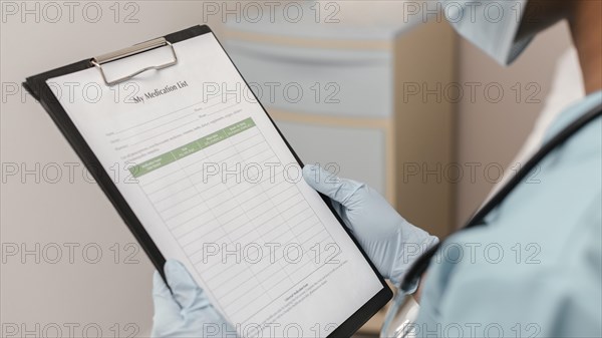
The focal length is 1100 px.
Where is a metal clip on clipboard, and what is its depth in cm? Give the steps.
Pixel: (130, 53)
Endpoints: (96, 67), (175, 49)
Size in pixels = √((175 − 96)² + (67 − 49)²) = 81 px
Real size ≈ 9.0 cm
Distance from the camera = focal length × real size ÷ size in pixels = 1100 × 9.0 ÷ 81 = 122.2 cm
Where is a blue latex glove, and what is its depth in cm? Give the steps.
Pixel: (372, 223)
Endpoints: (305, 165), (413, 260)
Size in pixels = √((413 − 305)² + (260 − 165)²) = 144 px
Real size ≈ 17.6 cm
Distance from the camera = focal length × real size ÷ size in pixels = 1100 × 17.6 ÷ 144 = 134.4 cm
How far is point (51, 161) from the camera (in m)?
1.573
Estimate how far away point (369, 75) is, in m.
1.855
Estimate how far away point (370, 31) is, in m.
1.823
